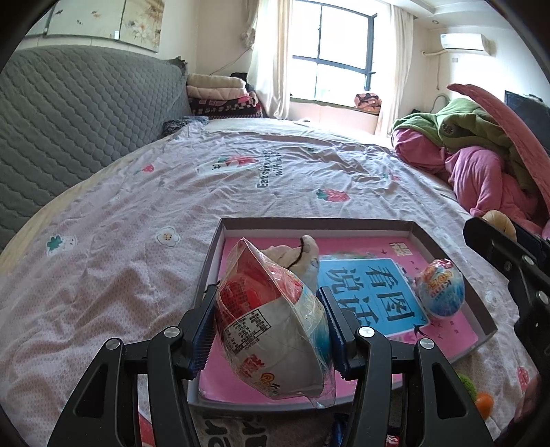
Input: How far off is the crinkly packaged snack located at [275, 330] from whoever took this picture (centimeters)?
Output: 7.0
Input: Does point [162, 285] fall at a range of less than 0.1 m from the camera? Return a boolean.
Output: False
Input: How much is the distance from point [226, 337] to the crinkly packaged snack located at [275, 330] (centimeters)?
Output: 2.1
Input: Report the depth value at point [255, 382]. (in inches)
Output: 2.7
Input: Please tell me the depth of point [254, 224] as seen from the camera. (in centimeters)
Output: 28.4
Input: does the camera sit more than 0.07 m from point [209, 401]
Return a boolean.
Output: True
